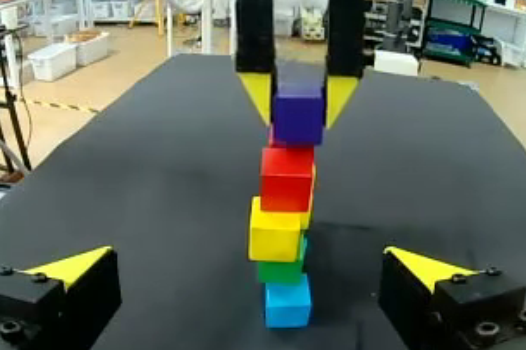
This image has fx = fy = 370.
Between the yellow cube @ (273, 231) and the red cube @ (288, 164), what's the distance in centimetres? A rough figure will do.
Roughly 4cm.
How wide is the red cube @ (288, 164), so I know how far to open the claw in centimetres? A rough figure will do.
Roughly 3cm.
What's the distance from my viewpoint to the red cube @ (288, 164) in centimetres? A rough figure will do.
Roughly 22cm.
